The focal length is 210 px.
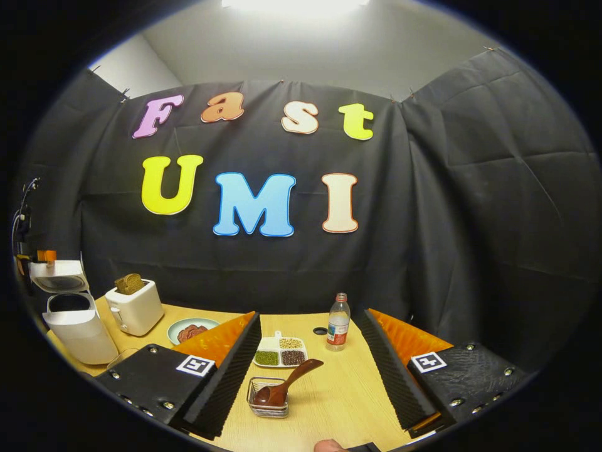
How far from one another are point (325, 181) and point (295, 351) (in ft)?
2.539

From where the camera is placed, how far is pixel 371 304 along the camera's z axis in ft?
2.649

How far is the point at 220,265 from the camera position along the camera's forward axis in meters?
0.838

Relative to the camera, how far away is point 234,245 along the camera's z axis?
848 millimetres

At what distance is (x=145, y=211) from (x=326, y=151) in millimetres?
942

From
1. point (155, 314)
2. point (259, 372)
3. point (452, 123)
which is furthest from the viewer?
point (452, 123)

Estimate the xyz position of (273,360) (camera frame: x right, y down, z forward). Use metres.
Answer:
(-0.079, 0.404, 0.423)

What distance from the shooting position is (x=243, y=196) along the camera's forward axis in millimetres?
860

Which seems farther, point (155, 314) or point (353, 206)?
point (353, 206)

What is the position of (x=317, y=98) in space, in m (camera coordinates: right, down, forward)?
(0.086, -0.843, 0.959)

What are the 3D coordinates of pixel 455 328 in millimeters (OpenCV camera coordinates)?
(580, 438, 502)

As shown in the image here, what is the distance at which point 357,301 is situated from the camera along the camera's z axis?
869 mm

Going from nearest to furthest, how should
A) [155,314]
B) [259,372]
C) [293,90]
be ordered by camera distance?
1. [259,372]
2. [155,314]
3. [293,90]

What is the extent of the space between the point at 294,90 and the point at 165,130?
0.749 m

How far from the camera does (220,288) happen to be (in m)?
0.834

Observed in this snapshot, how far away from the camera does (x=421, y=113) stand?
0.907 m

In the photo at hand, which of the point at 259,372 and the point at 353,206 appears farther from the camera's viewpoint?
the point at 353,206

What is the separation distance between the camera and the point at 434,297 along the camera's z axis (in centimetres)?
61.4

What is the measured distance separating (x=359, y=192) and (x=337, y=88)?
829mm

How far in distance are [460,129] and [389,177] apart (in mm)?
502

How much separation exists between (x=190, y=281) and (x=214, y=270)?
14.2 centimetres

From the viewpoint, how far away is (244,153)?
0.868 m

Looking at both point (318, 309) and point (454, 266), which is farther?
point (318, 309)
